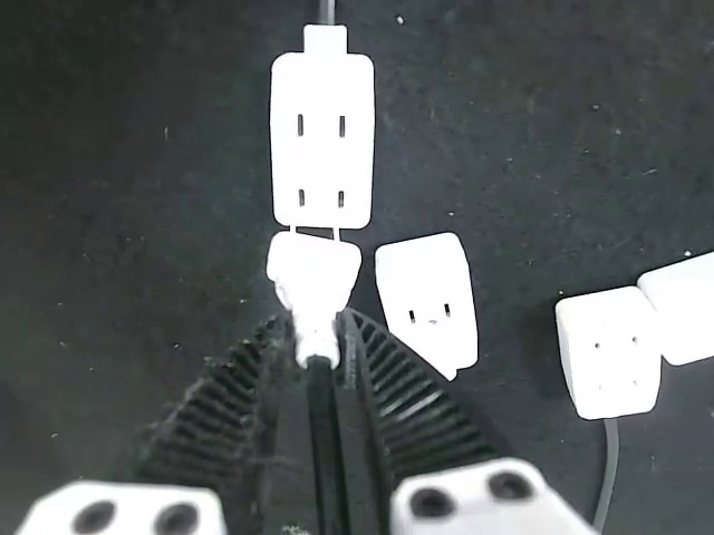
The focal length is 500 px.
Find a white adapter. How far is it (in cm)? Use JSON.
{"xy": [426, 301], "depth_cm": 16.9}
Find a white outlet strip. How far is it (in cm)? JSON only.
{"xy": [324, 122], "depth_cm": 14.3}
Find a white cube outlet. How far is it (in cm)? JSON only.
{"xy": [608, 352], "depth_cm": 17.6}
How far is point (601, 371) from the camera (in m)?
0.181
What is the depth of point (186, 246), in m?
0.185
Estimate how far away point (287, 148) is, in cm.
14.6
